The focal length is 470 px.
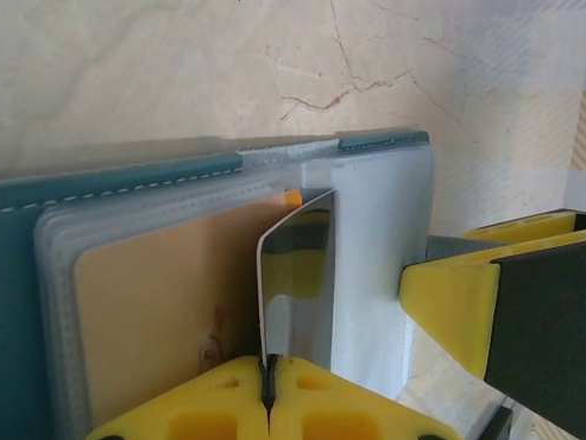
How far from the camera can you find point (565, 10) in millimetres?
343

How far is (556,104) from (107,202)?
1.291 feet

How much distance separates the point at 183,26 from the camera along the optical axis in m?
0.09

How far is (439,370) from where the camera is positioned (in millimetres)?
254

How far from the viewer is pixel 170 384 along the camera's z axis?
92mm

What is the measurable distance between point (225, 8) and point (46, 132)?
0.145ft

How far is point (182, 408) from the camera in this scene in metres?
0.07

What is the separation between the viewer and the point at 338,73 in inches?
5.03

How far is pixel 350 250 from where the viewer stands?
137 mm

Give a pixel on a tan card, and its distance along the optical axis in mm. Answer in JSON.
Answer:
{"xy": [161, 303], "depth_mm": 86}

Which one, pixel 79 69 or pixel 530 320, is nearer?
pixel 79 69

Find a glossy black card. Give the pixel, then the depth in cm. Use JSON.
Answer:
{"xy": [297, 280], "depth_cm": 11.6}

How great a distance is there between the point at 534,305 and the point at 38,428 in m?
0.12

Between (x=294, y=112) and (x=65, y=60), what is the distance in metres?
0.06

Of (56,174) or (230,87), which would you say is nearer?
(56,174)

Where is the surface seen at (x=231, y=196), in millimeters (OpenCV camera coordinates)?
(-13, -5, 97)

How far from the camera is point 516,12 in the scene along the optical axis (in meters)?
0.25

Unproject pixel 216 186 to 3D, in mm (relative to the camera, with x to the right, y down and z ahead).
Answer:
(-15, -7, 94)

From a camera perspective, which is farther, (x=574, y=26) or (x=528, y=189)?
(x=574, y=26)
